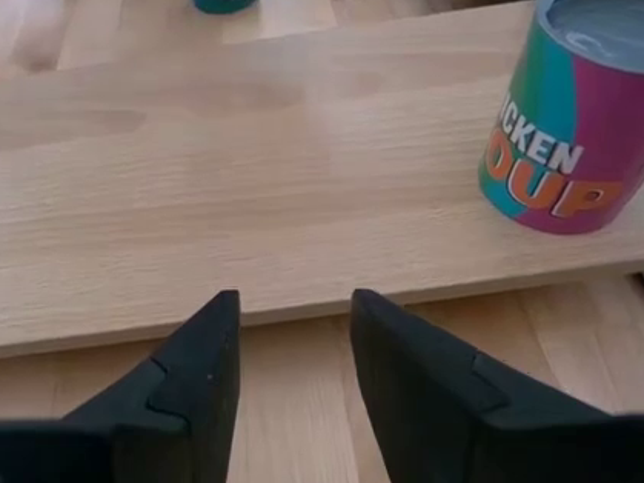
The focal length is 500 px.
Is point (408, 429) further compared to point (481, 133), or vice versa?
point (481, 133)

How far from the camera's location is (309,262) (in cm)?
22.7

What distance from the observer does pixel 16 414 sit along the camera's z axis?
227 millimetres

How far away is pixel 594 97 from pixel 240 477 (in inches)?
7.85

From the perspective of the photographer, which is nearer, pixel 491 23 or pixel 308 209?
pixel 308 209

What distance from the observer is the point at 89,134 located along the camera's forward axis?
276mm

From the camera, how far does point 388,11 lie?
42.1cm

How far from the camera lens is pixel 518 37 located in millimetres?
321

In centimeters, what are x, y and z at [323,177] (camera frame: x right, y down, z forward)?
(0.0, -3.2, 25.7)

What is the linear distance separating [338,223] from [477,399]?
0.581 feet

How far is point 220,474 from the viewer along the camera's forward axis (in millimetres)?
77

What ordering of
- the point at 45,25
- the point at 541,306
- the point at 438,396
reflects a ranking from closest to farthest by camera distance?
the point at 438,396 → the point at 541,306 → the point at 45,25

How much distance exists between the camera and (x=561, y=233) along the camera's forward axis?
0.237 meters

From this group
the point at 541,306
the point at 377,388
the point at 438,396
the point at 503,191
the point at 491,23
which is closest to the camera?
the point at 438,396

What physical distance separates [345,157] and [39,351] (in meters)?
0.174

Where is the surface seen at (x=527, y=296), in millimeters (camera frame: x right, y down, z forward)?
(103, 27, 266)

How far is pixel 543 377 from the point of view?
24.2 centimetres

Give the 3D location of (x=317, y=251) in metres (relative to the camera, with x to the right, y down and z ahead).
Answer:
(-0.003, 0.005, 0.230)

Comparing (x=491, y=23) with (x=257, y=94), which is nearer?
(x=257, y=94)

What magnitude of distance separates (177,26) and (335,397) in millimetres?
345

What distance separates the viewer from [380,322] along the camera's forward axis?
91 mm

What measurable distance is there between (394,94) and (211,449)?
258mm

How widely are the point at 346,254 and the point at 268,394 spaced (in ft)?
0.248
